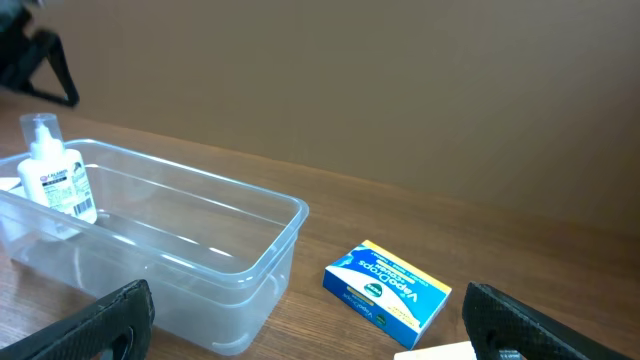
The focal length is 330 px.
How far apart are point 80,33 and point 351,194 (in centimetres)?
64.6

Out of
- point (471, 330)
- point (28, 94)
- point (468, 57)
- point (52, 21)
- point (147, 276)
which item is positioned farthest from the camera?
point (52, 21)

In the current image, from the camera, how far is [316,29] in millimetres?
541

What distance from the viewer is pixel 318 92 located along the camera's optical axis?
0.59m

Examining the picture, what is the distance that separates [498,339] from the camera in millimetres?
81

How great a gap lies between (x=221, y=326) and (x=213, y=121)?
0.50m

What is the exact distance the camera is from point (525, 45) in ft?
1.56

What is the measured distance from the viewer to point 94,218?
0.40 meters

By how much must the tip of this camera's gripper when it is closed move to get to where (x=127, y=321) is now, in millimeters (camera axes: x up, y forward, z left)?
(-1, -14, 47)

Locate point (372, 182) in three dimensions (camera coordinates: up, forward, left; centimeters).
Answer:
(-0.7, 62.7, -10.7)

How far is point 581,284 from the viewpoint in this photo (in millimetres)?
420

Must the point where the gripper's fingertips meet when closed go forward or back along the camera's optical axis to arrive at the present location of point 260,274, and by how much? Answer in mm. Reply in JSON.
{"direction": "forward", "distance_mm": 136}

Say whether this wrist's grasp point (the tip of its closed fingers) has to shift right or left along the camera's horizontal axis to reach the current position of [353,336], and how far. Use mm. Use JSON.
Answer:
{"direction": "right", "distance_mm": 35}

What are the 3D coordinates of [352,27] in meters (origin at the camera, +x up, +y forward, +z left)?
(0.246, 0.526, -0.058)

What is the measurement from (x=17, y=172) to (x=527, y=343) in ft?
1.44

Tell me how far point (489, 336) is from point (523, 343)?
0.01m

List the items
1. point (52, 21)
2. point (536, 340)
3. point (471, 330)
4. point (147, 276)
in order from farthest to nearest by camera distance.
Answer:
point (52, 21)
point (147, 276)
point (471, 330)
point (536, 340)

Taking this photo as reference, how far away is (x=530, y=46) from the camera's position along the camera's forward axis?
1.557 feet

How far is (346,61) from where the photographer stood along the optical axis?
551 mm

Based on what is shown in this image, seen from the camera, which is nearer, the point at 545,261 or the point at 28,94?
the point at 28,94

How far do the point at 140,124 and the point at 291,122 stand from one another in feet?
1.18

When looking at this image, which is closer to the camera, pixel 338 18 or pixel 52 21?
pixel 338 18

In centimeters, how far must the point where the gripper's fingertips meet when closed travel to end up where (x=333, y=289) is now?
26.9

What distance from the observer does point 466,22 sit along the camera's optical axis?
0.48 m

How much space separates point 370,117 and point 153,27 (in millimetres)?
448

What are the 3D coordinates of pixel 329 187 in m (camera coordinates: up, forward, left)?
(-0.015, 0.583, -0.022)

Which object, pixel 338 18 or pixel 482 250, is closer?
pixel 482 250
